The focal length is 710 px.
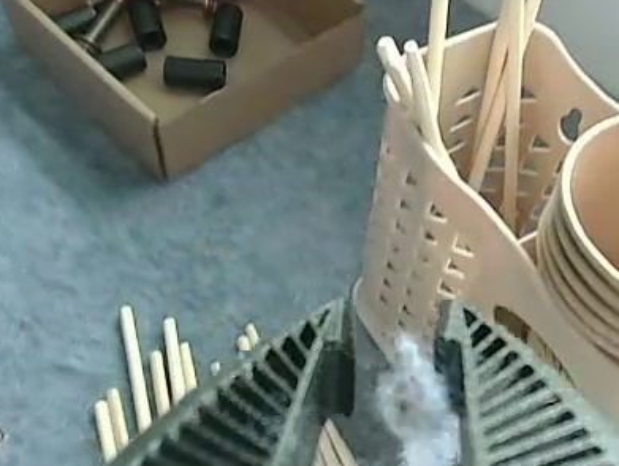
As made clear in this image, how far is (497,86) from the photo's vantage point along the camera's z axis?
262 millimetres

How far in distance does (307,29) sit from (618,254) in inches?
11.44

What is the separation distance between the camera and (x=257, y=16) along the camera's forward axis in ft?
1.576

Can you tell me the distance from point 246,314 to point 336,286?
1.86 inches

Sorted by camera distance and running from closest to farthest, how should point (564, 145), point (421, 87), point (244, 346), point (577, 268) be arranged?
point (577, 268)
point (421, 87)
point (564, 145)
point (244, 346)

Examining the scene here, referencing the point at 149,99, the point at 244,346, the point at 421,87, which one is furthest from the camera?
the point at 149,99

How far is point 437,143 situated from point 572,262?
6.5 cm

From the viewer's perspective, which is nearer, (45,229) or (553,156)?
(553,156)

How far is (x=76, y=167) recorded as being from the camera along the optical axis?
406mm

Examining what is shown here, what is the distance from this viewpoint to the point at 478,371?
0.104m

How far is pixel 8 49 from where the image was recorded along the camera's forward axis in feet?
1.484

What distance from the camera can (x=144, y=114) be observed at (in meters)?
0.359

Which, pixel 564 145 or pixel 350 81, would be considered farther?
pixel 350 81

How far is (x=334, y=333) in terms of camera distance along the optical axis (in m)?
0.120

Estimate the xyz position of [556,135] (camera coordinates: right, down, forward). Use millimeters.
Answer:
(97, -38, 271)

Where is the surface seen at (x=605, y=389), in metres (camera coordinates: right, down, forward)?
(0.083, 0.044, 0.195)

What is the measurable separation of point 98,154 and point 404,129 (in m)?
0.230

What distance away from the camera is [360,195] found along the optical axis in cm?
40.3

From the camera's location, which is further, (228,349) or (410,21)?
(410,21)

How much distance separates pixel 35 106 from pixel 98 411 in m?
0.191

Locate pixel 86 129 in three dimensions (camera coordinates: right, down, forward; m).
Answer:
(-0.125, -0.059, 0.421)

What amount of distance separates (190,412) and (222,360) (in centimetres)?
25.1

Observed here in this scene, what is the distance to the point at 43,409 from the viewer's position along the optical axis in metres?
0.333
